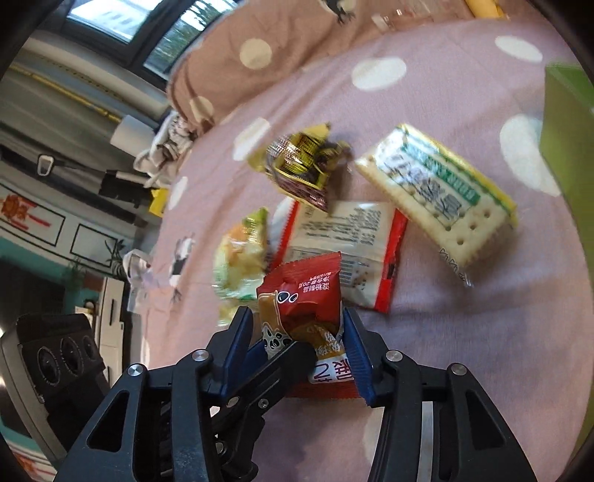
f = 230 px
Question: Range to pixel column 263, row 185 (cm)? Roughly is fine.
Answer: 23 cm

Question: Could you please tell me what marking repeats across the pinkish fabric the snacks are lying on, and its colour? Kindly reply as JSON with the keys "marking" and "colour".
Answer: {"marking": "large round dots", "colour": "white"}

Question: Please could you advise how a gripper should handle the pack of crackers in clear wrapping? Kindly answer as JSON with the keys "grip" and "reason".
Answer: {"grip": "hold it gently by its opposite edges with light force", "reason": "crackers are brittle and could break if squeezed"}

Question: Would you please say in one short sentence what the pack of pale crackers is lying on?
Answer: The pack of pale crackers is lying on the spotted pinkish fabric.

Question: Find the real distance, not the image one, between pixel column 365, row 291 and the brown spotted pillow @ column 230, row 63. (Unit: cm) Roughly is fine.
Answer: 49 cm

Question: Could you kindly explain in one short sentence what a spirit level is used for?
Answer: A spirit level is used to check whether a surface is perfectly horizontal or vertical.

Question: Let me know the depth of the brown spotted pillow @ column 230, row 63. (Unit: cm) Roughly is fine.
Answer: 33 cm

